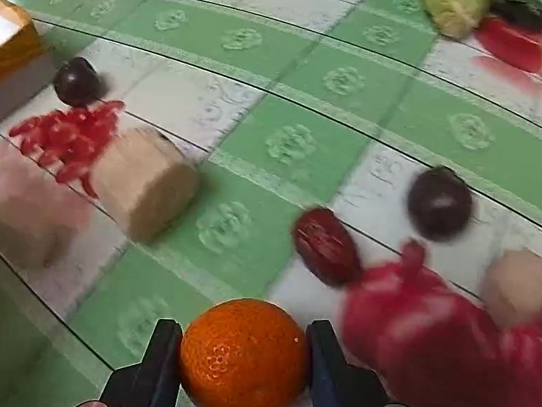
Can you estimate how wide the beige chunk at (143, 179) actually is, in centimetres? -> Approximately 3.4 centimetres.
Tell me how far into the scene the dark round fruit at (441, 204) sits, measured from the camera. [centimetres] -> Approximately 14.0 centimetres.
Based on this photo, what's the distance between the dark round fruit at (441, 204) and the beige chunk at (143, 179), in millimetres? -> Approximately 105 millimetres.
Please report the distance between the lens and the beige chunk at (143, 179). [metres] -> Approximately 0.144 metres.
